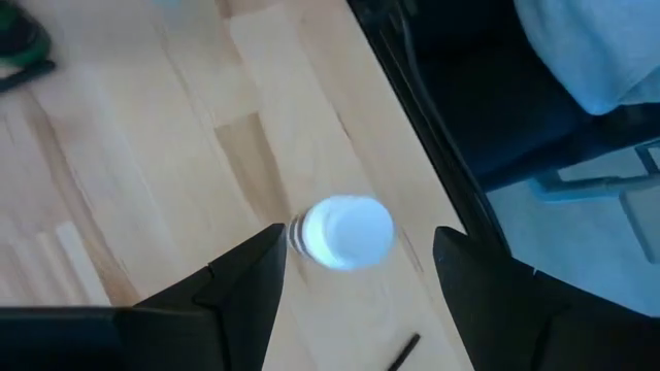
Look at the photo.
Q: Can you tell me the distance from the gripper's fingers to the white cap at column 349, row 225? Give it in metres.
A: 0.019 m
